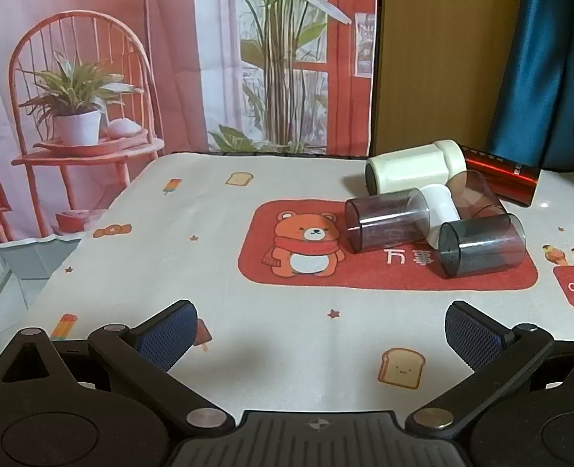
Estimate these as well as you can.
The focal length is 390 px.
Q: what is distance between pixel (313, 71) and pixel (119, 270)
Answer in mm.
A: 569 millimeters
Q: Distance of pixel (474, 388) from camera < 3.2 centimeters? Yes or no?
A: no
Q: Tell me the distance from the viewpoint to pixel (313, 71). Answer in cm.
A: 77.0 centimeters
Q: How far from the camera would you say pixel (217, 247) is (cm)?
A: 48.3 centimeters
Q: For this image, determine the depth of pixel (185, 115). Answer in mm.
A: 825 millimeters
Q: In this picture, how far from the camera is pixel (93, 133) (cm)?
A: 81.6 centimeters
